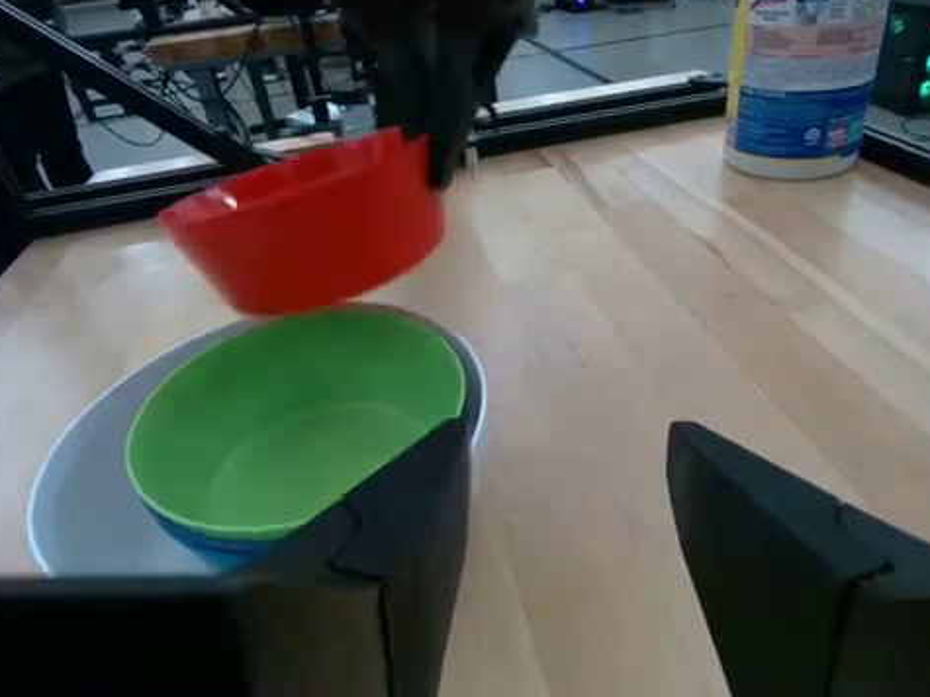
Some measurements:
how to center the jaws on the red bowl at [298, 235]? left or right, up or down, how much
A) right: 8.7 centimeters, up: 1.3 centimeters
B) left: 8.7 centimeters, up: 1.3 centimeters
B
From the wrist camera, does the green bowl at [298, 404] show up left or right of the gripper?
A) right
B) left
B
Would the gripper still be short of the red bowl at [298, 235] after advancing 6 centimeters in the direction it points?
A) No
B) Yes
B
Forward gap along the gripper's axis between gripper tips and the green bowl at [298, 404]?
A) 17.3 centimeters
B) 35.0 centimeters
A
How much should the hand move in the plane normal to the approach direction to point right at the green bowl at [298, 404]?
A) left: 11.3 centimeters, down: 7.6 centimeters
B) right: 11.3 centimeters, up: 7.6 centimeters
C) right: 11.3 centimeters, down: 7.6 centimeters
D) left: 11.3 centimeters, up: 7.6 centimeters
A
